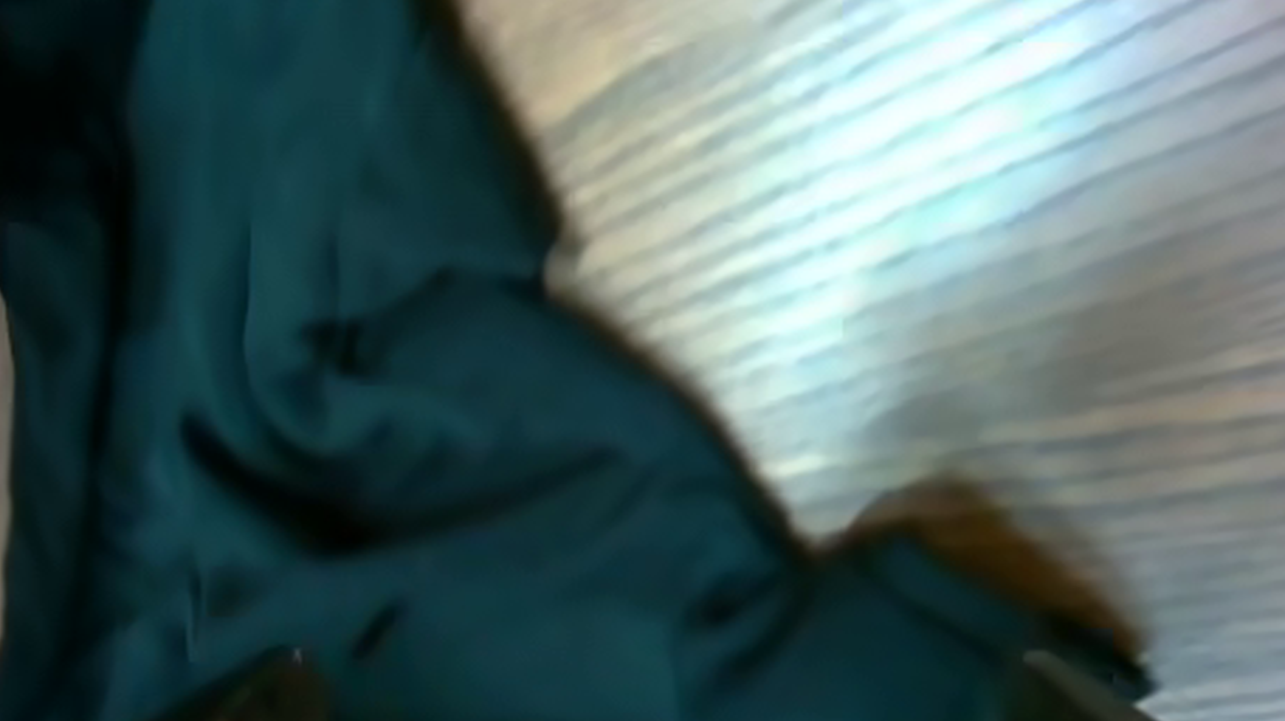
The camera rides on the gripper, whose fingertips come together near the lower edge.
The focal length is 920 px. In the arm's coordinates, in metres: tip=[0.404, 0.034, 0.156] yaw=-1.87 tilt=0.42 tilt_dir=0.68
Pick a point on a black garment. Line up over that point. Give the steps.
Black garment: pixel (359, 466)
Going straight down, the gripper lands at: (871, 379)
Offset right in the picture ≈ -0.156 m
Offset up in the picture ≈ -0.037 m
Picture right, in the arm's axes = (cos(yaw), sin(yaw)) = (cos(-1.87), sin(-1.87)) = (-0.295, -0.956)
Picture up, in the arm's axes = (-sin(yaw), cos(yaw)) = (0.956, -0.295)
Move = offset right * picture right + offset up * picture up = -0.156 * (-0.295, -0.956) + (-0.037) * (0.956, -0.295) = (0.011, 0.160) m
Goal = tip + move = (0.404, 0.034) + (0.011, 0.160) = (0.415, 0.194) m
Distance to move = sqrt(0.011^2 + 0.160^2) = 0.160 m
Lined up before moving (within 0.02 m)? 0.160 >= 0.02, so no
